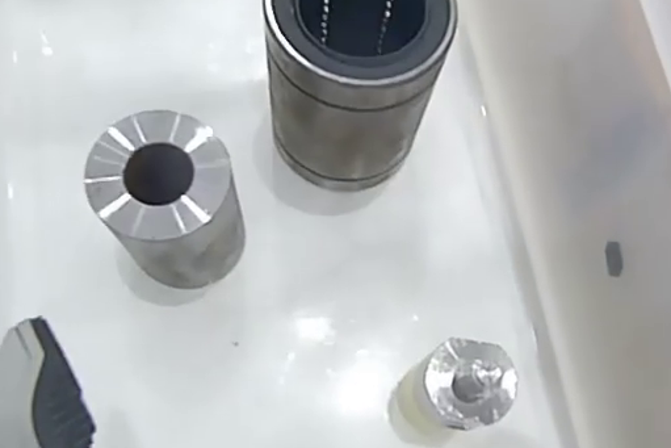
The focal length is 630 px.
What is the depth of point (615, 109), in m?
0.16
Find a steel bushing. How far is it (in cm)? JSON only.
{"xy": [159, 193], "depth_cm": 17.8}
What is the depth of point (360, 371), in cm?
21.0
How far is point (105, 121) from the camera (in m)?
0.22
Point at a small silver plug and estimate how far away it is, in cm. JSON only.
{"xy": [457, 386], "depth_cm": 16.4}
